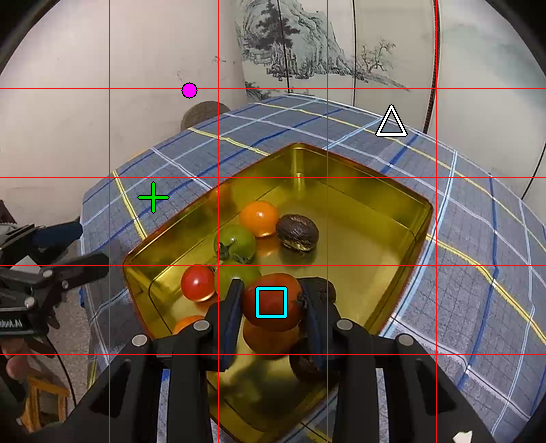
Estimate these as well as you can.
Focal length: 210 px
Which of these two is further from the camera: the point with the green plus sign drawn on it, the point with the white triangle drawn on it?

The point with the white triangle drawn on it.

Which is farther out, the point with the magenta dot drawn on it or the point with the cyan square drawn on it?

The point with the magenta dot drawn on it.

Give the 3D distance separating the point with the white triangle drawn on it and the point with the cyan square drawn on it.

Around 536 mm.

